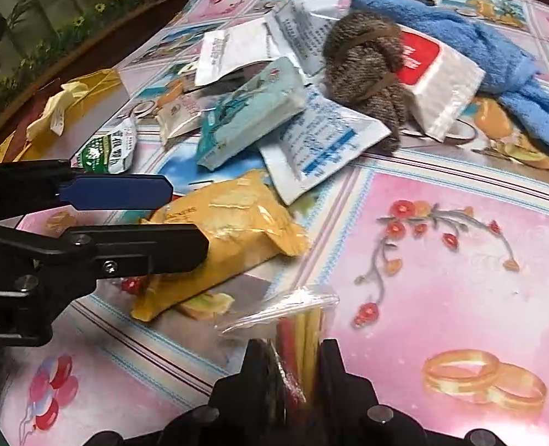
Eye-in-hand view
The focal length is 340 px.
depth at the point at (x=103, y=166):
23.5cm
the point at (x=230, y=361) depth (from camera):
12.9cm
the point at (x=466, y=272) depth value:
12.7cm
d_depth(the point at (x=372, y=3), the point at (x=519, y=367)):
11.0cm
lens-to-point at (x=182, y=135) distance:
25.3cm
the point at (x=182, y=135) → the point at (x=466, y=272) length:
21.8cm
